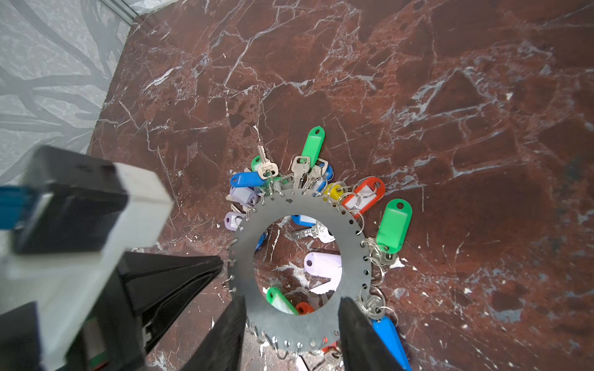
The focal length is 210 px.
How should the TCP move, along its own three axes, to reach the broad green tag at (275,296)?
Left 1.2 centimetres; down 10.7 centimetres; forward 8.5 centimetres.
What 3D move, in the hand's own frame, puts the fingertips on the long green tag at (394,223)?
Right 9.9 centimetres; down 2.7 centimetres; forward 9.5 centimetres.
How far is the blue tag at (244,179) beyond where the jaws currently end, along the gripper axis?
~17.4 centimetres.
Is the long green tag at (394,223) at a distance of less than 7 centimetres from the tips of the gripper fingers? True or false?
False.
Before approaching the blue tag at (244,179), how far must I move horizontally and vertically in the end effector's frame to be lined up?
Left 5.2 centimetres; down 2.2 centimetres.
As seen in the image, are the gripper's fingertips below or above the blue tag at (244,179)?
Below.
